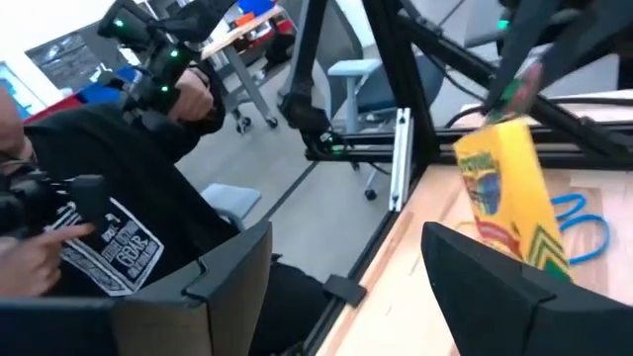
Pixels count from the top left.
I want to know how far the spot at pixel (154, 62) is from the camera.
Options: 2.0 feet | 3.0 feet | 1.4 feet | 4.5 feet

1.4 feet

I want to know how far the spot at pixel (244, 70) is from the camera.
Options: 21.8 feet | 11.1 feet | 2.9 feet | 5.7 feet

11.1 feet

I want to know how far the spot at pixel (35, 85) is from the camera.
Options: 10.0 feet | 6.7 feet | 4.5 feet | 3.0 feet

10.0 feet

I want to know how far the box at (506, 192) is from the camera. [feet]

0.4 feet

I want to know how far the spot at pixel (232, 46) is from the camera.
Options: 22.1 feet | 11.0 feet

11.0 feet

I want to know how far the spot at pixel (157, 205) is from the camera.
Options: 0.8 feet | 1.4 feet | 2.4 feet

2.4 feet

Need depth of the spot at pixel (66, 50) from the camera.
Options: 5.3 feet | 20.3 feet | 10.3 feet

10.3 feet

